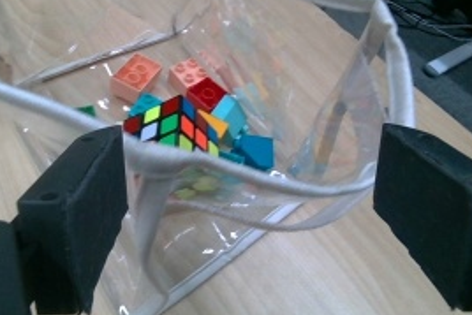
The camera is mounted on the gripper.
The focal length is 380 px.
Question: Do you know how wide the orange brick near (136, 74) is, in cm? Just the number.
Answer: 5.4

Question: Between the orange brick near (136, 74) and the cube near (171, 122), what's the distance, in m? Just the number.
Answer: 0.112

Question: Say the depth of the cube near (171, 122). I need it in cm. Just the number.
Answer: 28.1

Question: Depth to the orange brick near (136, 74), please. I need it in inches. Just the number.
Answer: 14.7

